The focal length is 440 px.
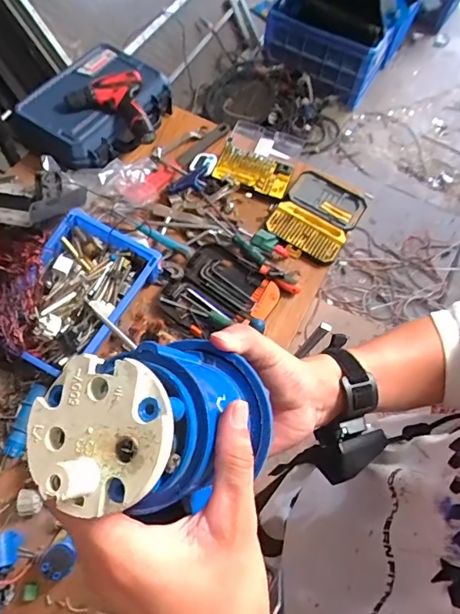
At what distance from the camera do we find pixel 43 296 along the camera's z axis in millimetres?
860

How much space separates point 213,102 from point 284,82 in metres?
0.429

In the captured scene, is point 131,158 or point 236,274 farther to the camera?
point 131,158

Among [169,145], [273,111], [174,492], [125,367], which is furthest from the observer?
[273,111]

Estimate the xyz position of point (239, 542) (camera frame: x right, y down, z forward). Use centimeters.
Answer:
(0.4, 10.5, 19.6)

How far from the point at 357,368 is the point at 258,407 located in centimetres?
13.8

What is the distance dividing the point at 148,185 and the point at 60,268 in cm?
33.1

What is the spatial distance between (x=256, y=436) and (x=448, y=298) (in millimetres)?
1994

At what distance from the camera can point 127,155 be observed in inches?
43.61

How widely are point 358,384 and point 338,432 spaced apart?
0.045 meters

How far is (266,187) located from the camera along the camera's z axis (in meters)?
1.137

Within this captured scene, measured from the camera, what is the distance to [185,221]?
106.1 cm

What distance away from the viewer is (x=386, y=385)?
1.272ft

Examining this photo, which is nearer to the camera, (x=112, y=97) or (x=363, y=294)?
(x=112, y=97)

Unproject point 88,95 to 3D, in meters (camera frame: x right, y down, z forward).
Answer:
(-0.343, -0.512, 1.056)

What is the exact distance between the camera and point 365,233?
2161 mm

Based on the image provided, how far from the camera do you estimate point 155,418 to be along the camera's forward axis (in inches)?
7.14

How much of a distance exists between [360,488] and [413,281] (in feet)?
6.051

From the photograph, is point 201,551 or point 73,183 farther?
point 73,183

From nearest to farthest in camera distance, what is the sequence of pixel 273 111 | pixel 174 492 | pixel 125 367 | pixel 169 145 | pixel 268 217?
1. pixel 125 367
2. pixel 174 492
3. pixel 268 217
4. pixel 169 145
5. pixel 273 111

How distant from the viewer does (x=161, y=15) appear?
7.365ft

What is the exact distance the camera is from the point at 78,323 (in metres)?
0.858

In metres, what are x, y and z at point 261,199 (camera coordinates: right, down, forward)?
(0.081, -0.278, 1.132)
